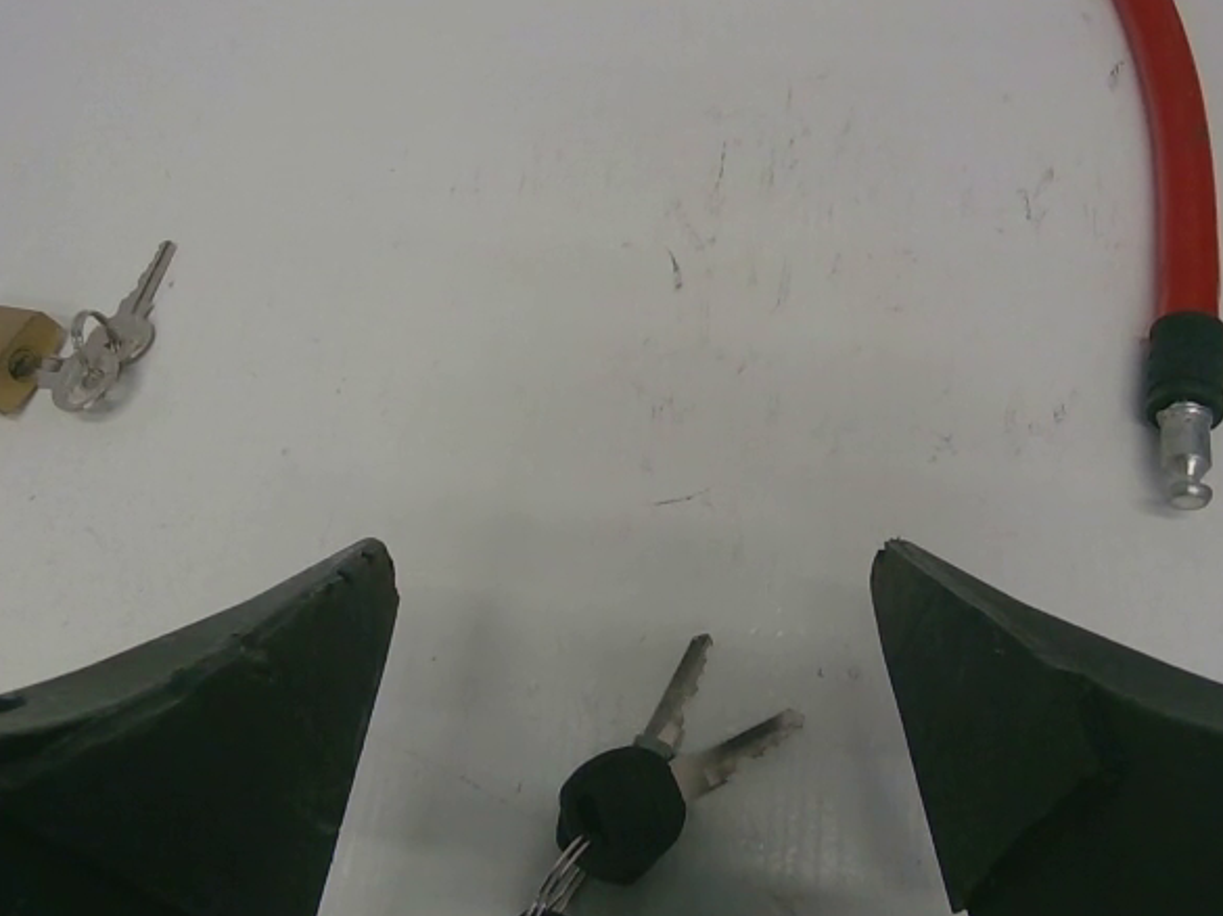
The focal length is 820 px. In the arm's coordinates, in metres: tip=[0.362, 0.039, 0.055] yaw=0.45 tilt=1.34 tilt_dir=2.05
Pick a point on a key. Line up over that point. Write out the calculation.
Key: pixel (628, 797)
Spot straight below the gripper: (653, 619)
Error right in the picture ≈ -0.003 m
Error up in the picture ≈ -0.039 m
Picture right, in the arm's axes = (cos(yaw), sin(yaw)) = (cos(0.45), sin(0.45)) = (0.900, 0.435)
Picture up, in the arm's axes = (-sin(yaw), cos(yaw)) = (-0.435, 0.900)
Move = error right × picture right + error up × picture up = -0.003 × (0.900, 0.435) + (-0.039) × (-0.435, 0.900) = (0.014, -0.036) m
Target = tip + move = (0.362, 0.039) + (0.014, -0.036) = (0.376, 0.003) m
Distance to move = √(0.014² + (-0.036)²) = 0.039 m
Lined up before the move (within 0.02 m)? 0.039 ≥ 0.02, so no
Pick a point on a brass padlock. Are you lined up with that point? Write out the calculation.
Brass padlock: pixel (9, 337)
Spot straight below the gripper: (653, 619)
Error right in the picture ≈ -0.174 m
Error up in the picture ≈ 0.075 m
Picture right, in the arm's axes = (cos(yaw), sin(yaw)) = (cos(0.45), sin(0.45)) = (0.900, 0.435)
Picture up, in the arm's axes = (-sin(yaw), cos(yaw)) = (-0.435, 0.900)
Move = error right × picture right + error up × picture up = -0.174 × (0.900, 0.435) + 0.075 × (-0.435, 0.900) = (-0.189, -0.008) m
Target = tip + move = (0.362, 0.039) + (-0.189, -0.008) = (0.173, 0.031) m
Distance to move = √((-0.189)² + (-0.008)²) = 0.189 m
Lined up (within 0.02 m)? 0.189 ≥ 0.02, so no
